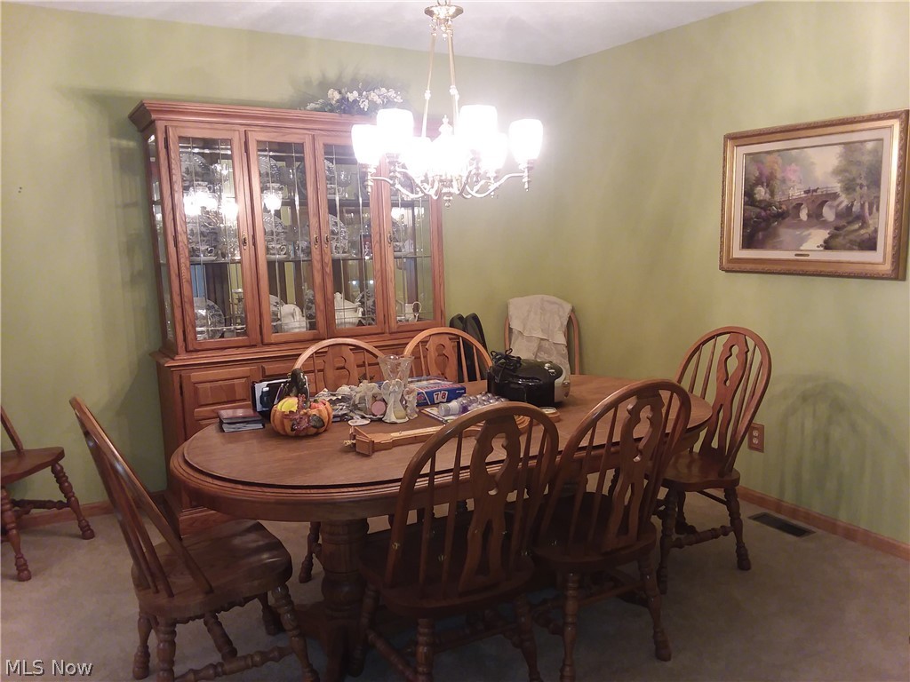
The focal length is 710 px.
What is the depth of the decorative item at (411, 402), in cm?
252.6
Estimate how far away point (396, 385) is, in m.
2.461
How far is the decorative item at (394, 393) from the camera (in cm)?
252.7
